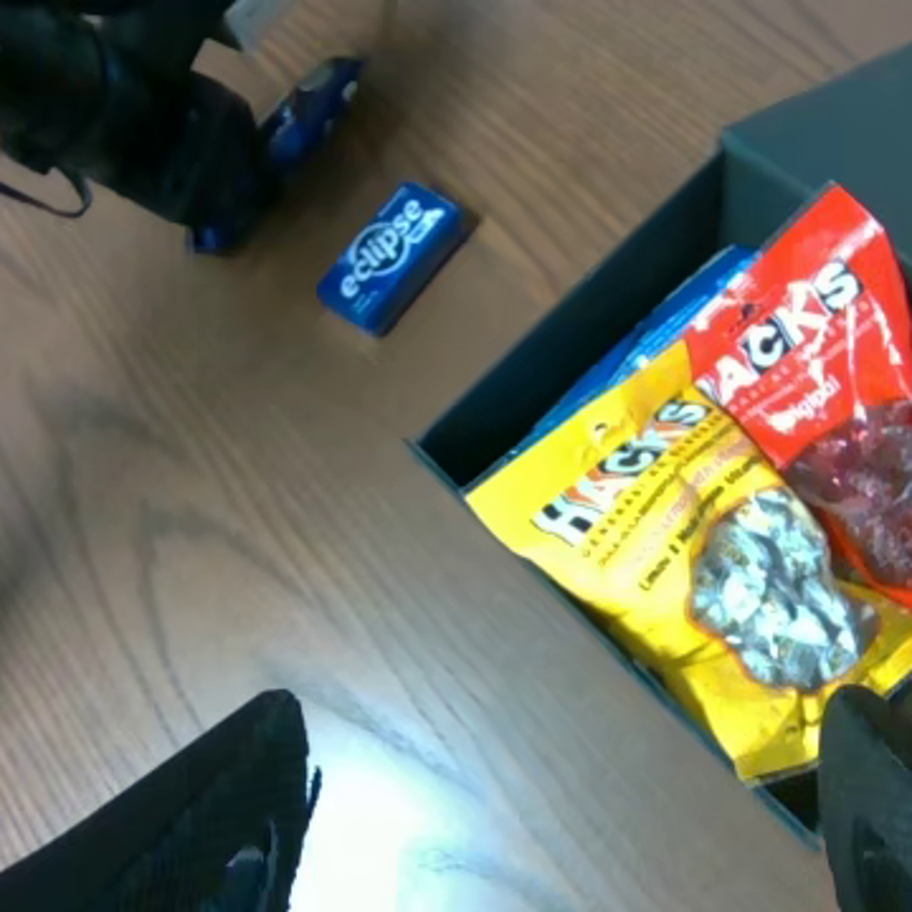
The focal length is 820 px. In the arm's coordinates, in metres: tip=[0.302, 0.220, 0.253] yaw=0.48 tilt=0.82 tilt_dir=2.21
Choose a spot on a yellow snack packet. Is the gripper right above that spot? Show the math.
Yellow snack packet: at (647, 505)
Going straight down, the gripper lands at: (656, 769)
Gap right in the picture ≈ 0.004 m
Gap up in the picture ≈ 0.087 m
Picture right, in the arm's axes = (cos(yaw), sin(yaw)) = (cos(0.48), sin(0.48)) = (0.887, 0.462)
Picture up, in the arm's axes = (-sin(yaw), cos(yaw)) = (-0.462, 0.887)
Move = gap right × picture right + gap up × picture up = 0.004 × (0.887, 0.462) + 0.087 × (-0.462, 0.887) = (-0.037, 0.079) m
Goal = tip + move = (0.302, 0.220) + (-0.037, 0.079) = (0.265, 0.299) m
Distance to move = √((-0.037)² + 0.079²) = 0.087 m
Lined up (within 0.02 m)? 0.087 ≥ 0.02, so no
